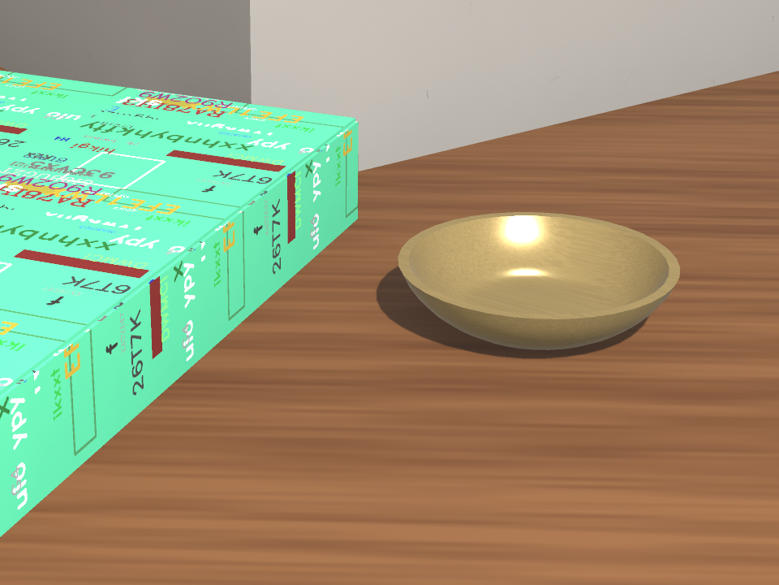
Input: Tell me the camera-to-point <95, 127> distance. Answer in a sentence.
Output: Along the camera's viewing axis, point <95, 127> is 598 mm out.
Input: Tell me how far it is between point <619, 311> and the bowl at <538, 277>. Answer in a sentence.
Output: The 3D distance between point <619, 311> and the bowl at <538, 277> comes to 60 mm.
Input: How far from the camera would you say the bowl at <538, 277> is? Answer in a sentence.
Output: Seen from the camera, the bowl at <538, 277> lies at a depth of 570 mm.
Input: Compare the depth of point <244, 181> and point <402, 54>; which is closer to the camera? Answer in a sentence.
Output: Looking at point <244, 181> and point <402, 54>, the camera sits closer to point <244, 181>.
